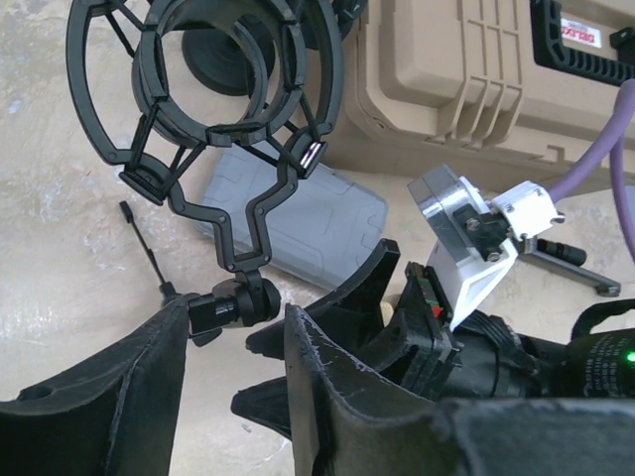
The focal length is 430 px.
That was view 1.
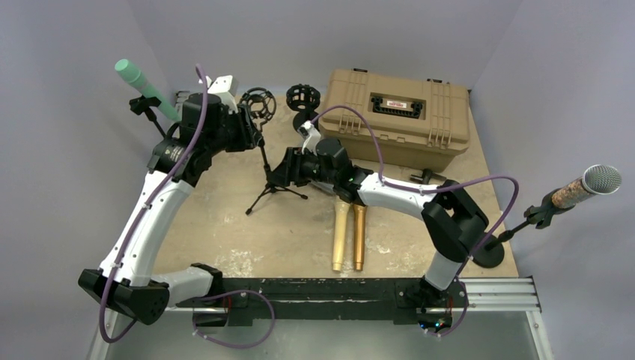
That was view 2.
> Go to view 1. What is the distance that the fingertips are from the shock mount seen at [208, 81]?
about 39 cm
